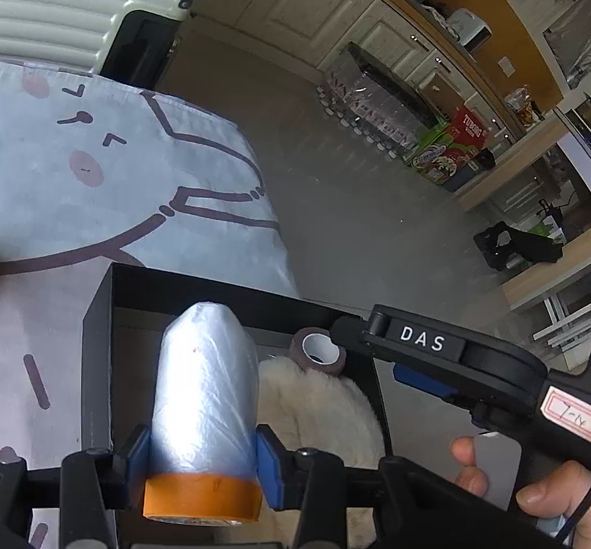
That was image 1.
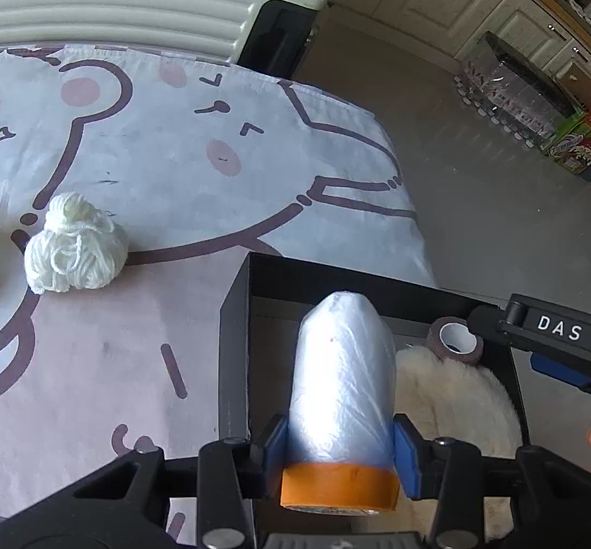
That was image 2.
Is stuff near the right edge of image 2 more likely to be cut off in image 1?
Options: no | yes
no
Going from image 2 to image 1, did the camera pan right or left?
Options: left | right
right
